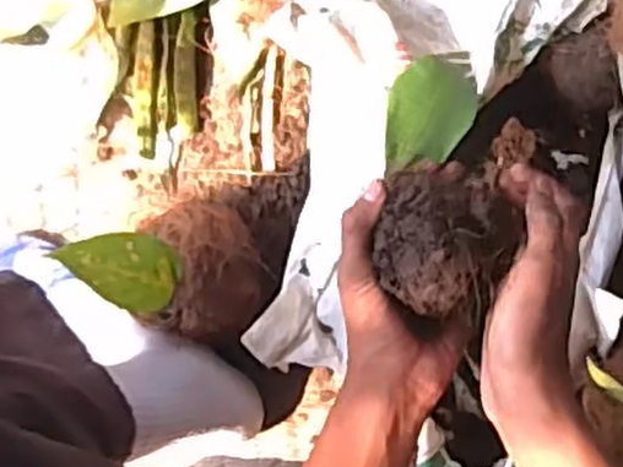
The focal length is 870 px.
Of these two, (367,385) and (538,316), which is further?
(367,385)

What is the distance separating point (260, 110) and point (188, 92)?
0.06 meters

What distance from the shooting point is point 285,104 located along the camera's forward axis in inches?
30.11

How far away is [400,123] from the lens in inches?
23.36

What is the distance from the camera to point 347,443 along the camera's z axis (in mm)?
483

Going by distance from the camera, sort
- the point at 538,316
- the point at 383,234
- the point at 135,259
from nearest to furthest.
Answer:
the point at 538,316 → the point at 383,234 → the point at 135,259

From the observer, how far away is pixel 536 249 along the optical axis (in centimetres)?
43.6

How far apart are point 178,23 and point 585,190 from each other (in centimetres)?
37.5

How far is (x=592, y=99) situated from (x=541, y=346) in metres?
0.30

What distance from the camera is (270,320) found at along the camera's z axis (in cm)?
67.1

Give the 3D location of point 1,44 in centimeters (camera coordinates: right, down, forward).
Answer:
(-23.9, -15.0, 72.5)

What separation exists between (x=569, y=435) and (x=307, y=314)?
1.008 feet

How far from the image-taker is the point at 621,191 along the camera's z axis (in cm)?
67.2

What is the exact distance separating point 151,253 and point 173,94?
0.17 m

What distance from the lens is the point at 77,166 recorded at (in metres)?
0.81

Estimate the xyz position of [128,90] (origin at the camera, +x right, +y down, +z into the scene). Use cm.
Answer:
(-15.7, -12.7, 79.1)

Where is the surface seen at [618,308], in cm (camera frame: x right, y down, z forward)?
(23.9, 5.9, 64.9)

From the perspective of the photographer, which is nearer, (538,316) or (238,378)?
(538,316)

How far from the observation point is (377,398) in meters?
0.50

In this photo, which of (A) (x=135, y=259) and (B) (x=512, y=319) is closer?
(B) (x=512, y=319)

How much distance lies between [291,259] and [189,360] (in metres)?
0.11

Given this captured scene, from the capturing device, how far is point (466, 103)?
614 mm

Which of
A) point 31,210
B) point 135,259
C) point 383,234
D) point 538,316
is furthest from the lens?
point 31,210
